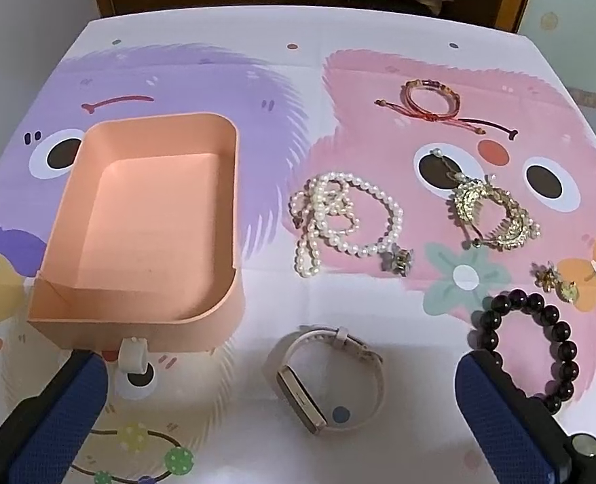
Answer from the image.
Prompt: Distance from camera: which is greater, the spot at pixel (x=170, y=88) or the watch at (x=330, y=383)? Answer in a sentence.
Response: The spot at pixel (x=170, y=88) is further.

Prompt: distance camera the spot at pixel (x=408, y=450)
Tell me briefly.
Response: 8.8 in.

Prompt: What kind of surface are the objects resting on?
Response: They are on a table-like surface with a colorful covering showing cartoon furry faces.

Prompt: Based on this photo, what's the distance between the watch at (x=330, y=383) and the tray at (x=142, y=223)? Tell me briefly.
Response: ~7.1 in

Prompt: The tray at (x=142, y=223) is how far from the camera? Tell me briefly.
Response: Looks like 12.0 in.

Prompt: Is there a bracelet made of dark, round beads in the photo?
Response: Yes, there is.

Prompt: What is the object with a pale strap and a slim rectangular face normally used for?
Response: It is worn on the wrist to tell the time or track activity.

